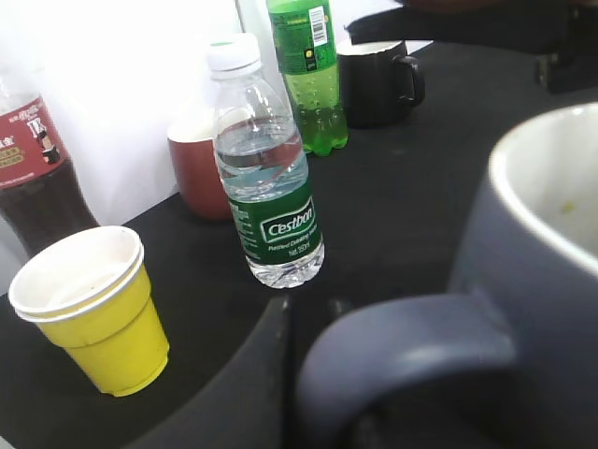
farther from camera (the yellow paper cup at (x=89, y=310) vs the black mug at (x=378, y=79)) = black mug
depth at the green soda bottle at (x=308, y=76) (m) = 0.431
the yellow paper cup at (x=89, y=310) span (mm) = 93
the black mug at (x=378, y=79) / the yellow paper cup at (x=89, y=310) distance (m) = 0.357
